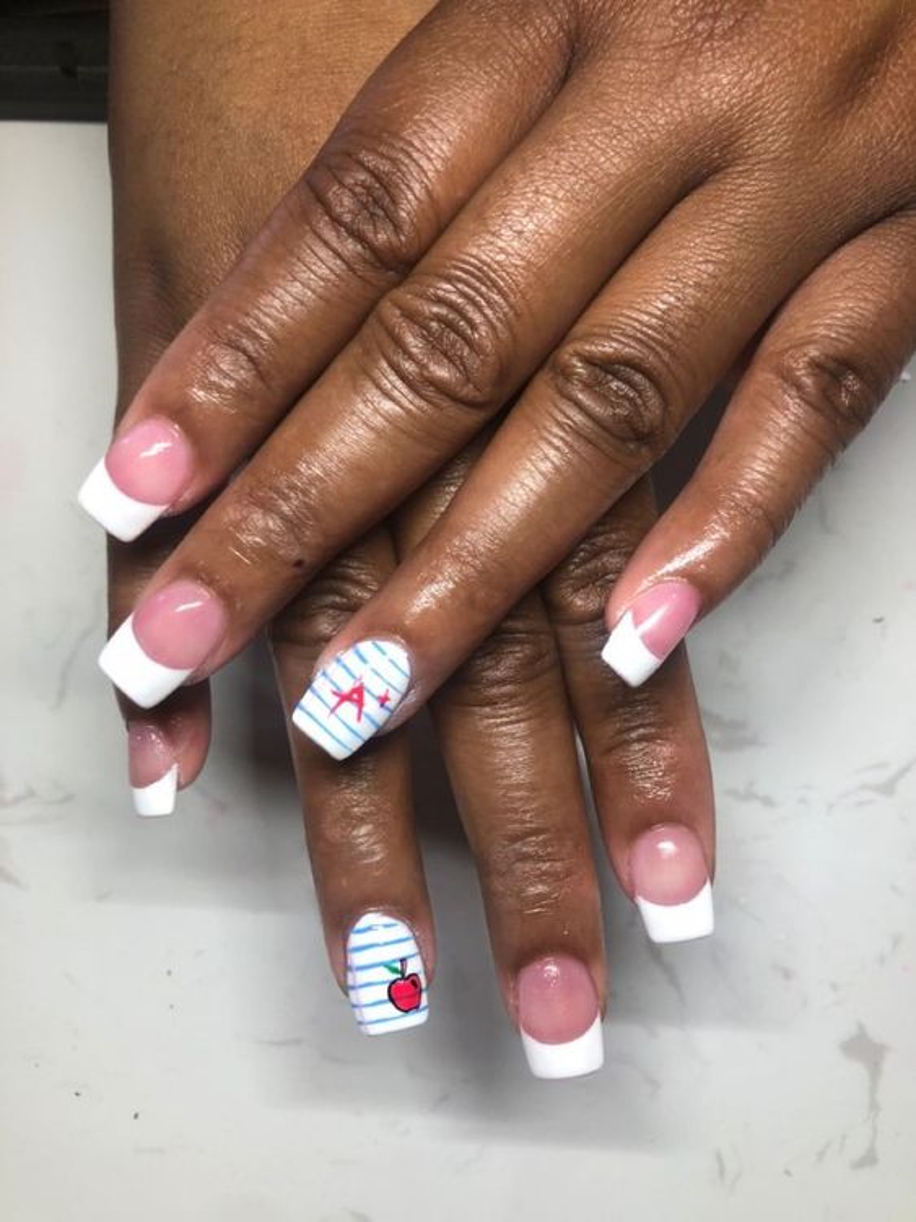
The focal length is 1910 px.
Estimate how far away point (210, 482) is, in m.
0.279
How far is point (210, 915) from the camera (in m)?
0.319
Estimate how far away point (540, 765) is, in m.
0.286
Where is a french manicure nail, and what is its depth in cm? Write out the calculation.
Pixel: (163, 641)
Edge pixels: (117, 687), (212, 593)
Span in pixels = √((212 - 117)² + (687 - 593)²) = 134 px
Real span ≈ 1.9 cm
Depth = focal length × real span / span in pixels = 1910 × 1.9 / 134 = 27.1 cm
